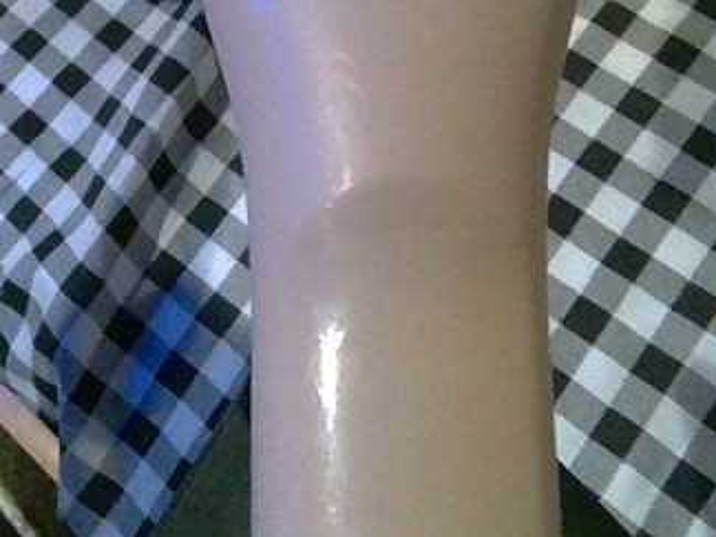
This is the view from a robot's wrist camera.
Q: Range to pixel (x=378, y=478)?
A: 6.5 cm.
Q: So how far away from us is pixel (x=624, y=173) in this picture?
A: 24.7 cm.
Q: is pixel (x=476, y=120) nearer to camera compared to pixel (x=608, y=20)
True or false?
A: True.
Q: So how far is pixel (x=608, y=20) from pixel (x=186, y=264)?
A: 14.2 cm.
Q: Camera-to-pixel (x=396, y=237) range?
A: 6.7 cm.
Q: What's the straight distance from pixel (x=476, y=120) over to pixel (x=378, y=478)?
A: 2.8 cm.
